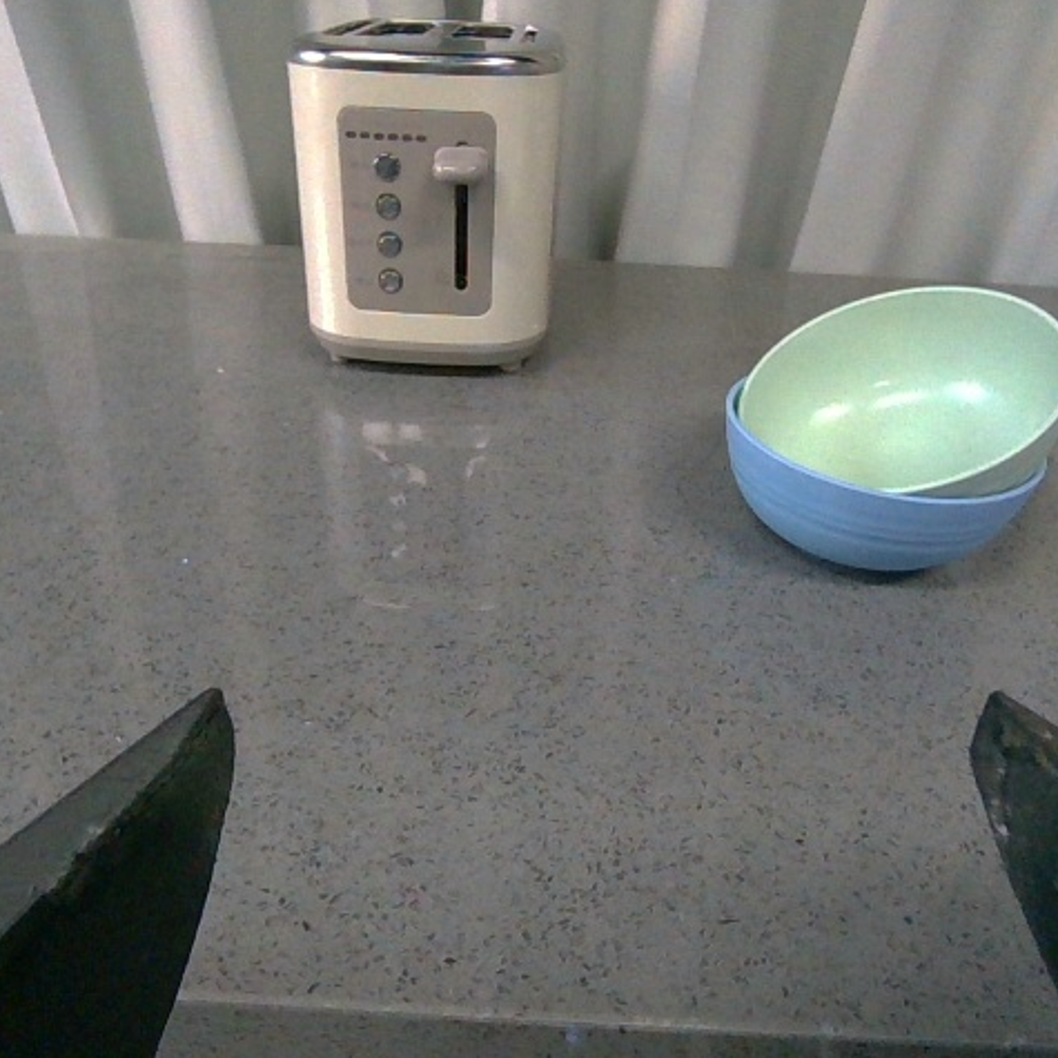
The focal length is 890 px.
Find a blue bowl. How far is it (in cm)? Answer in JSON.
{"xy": [851, 524], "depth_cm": 36.4}
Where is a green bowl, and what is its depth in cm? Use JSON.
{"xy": [929, 390], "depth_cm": 42.7}
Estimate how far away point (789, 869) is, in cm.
26.1
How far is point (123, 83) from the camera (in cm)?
75.1
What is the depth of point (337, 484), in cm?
44.3
